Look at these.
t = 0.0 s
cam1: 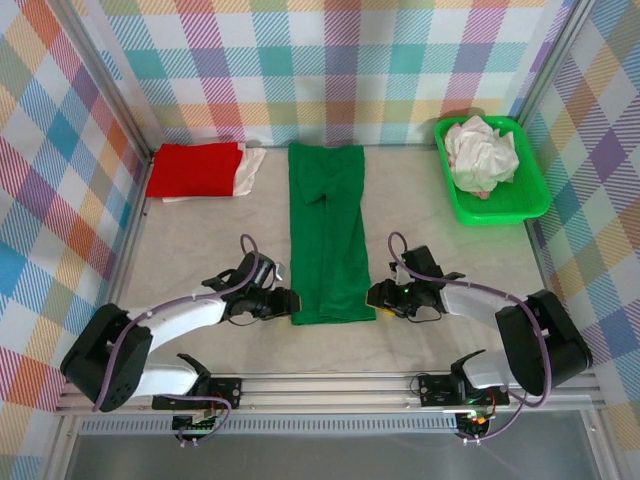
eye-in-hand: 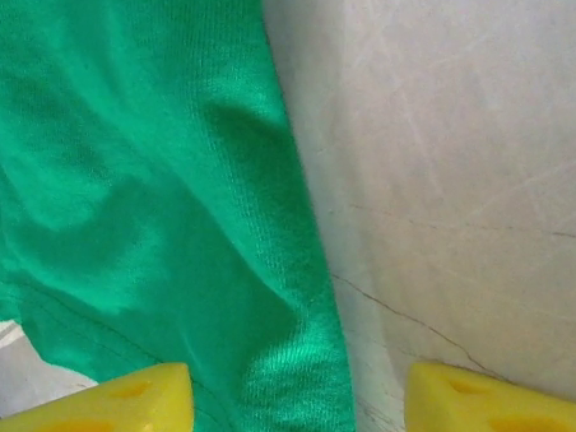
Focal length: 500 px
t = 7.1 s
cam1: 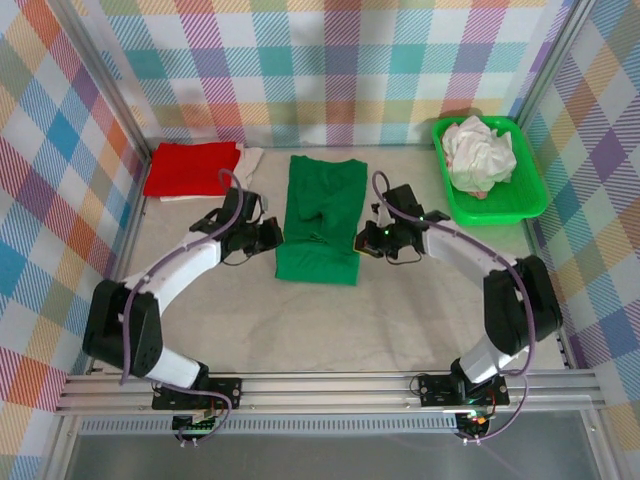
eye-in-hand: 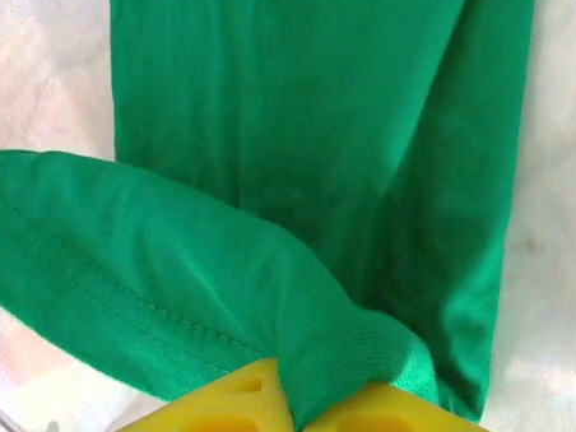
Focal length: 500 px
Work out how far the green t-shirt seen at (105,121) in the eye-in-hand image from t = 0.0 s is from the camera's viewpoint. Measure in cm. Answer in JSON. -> {"result_cm": 13.1}
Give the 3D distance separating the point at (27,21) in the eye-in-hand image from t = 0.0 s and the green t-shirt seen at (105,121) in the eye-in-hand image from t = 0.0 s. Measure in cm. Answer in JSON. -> {"result_cm": 4.0}
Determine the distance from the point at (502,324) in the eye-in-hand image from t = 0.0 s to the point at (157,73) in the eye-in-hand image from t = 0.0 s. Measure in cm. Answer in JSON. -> {"result_cm": 7.8}
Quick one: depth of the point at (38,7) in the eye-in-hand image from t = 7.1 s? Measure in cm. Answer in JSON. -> {"result_cm": 31.9}
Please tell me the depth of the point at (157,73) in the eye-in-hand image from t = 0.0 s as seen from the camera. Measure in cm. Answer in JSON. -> {"result_cm": 9.8}
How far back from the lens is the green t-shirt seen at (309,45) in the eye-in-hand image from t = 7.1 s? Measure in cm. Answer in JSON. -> {"result_cm": 18.6}
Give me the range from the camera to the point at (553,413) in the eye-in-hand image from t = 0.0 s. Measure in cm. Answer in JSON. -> {"result_cm": 7.0}
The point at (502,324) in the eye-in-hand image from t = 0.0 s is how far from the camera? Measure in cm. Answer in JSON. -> {"result_cm": 8.3}
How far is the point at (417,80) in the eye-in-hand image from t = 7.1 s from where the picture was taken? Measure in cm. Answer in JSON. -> {"result_cm": 16.1}
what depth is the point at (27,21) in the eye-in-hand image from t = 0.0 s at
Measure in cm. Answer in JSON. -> {"result_cm": 13.9}
